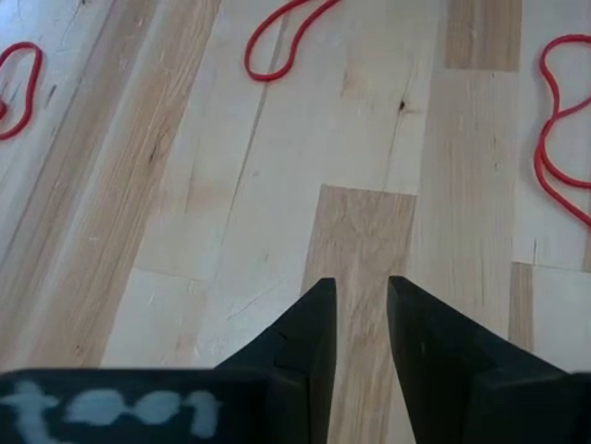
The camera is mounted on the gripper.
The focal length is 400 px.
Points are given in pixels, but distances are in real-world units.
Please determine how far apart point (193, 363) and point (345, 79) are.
16.2 centimeters
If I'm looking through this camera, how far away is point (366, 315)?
17.2 centimeters
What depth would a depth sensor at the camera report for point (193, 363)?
18.2 centimeters
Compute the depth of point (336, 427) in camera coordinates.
16.0 centimeters
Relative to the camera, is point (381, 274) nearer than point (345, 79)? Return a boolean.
True
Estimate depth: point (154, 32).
25.9 centimeters
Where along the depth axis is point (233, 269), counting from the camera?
19.3 centimeters
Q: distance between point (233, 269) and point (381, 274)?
7.0 centimeters
